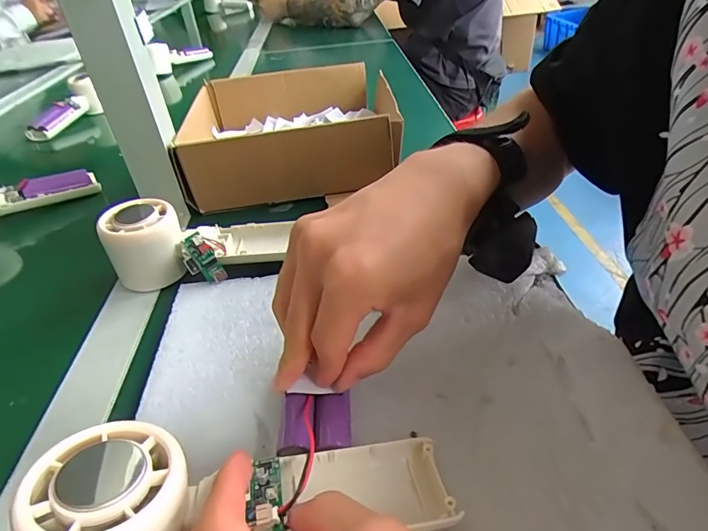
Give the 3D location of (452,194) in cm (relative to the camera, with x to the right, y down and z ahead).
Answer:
(4.9, -3.6, 23.1)

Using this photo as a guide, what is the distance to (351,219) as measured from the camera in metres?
0.204

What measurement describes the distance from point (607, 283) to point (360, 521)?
1.447 metres

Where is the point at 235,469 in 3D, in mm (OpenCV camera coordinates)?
(-46, 79, 177)

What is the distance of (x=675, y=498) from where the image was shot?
20.1cm

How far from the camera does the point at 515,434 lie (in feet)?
0.756

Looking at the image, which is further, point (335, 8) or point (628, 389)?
point (335, 8)

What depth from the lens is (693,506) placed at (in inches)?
7.80

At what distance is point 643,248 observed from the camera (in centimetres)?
25.3

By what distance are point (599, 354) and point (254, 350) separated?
0.205 meters

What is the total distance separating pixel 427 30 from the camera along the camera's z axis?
1250 mm

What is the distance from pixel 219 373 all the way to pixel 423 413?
0.406ft

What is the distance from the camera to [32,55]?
1.167 metres

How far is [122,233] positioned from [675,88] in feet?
1.130

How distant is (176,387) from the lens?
272 millimetres

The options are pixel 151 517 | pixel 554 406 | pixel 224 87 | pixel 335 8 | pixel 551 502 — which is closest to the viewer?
pixel 151 517

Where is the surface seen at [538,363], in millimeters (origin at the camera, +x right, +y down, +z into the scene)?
(105, 56, 263)

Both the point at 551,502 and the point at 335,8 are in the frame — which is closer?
the point at 551,502

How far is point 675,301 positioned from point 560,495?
112mm

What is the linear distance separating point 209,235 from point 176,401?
6.01 inches

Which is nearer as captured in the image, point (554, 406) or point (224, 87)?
point (554, 406)

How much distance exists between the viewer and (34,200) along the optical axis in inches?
19.12

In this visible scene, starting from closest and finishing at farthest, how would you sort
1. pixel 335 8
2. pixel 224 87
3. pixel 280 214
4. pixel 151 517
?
1. pixel 151 517
2. pixel 280 214
3. pixel 224 87
4. pixel 335 8
